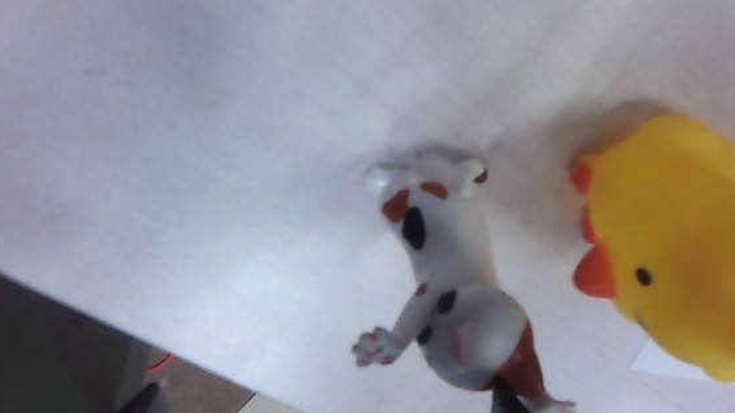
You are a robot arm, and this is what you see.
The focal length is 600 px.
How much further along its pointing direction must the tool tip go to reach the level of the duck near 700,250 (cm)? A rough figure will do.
Around 2 centimeters
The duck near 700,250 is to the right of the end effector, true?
Yes
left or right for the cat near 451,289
Right
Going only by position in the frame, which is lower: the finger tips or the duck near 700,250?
The finger tips
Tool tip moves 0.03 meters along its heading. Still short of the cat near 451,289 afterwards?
No
